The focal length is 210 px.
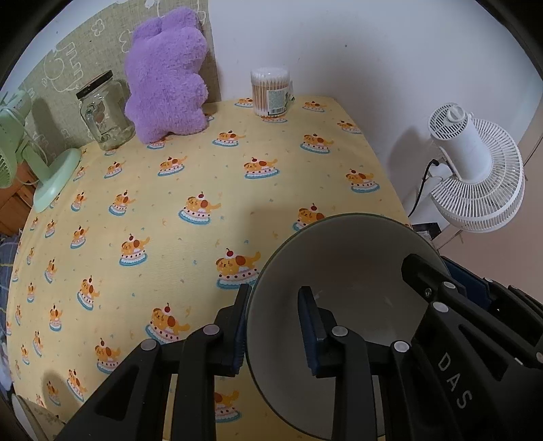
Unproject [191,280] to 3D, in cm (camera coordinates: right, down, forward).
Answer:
(-7.0, 3.7, 16.7)

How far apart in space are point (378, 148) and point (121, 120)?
0.57 meters

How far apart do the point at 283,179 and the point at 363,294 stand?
141 mm

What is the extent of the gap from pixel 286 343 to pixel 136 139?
14.55 inches

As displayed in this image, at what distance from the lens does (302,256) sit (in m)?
0.12

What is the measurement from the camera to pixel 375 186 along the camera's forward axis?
0.21 m

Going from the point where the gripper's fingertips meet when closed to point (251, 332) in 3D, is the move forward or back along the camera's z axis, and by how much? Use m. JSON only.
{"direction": "back", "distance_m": 0.043}

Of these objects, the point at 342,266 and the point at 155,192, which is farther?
the point at 155,192

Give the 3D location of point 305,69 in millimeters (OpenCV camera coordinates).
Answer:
(57, -301, 282)

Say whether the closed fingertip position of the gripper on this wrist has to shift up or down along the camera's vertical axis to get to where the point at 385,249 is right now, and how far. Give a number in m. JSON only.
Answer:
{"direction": "up", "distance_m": 0.027}

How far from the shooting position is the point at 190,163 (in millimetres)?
233

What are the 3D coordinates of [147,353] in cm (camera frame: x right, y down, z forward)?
(-4.6, 4.3, 5.7)

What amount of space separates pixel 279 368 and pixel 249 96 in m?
0.40

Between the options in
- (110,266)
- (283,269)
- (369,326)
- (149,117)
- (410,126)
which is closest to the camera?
(283,269)

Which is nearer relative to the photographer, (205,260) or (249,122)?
(205,260)

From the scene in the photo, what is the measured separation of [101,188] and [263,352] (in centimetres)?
31.0

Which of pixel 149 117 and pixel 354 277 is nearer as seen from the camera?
pixel 354 277

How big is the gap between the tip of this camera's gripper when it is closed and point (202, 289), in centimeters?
6.8

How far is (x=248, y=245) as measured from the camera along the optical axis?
18.2 centimetres

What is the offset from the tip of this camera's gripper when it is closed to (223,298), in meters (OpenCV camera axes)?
(-0.040, 0.015, 0.029)

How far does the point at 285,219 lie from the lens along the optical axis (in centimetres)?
19.4

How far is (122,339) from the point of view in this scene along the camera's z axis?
0.452ft

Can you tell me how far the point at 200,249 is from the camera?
7.09 inches

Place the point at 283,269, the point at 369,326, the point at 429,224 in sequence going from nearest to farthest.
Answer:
the point at 283,269 < the point at 369,326 < the point at 429,224

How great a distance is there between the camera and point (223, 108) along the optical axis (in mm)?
297

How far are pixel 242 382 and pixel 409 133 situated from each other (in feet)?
2.00

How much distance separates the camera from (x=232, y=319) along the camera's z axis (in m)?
0.09
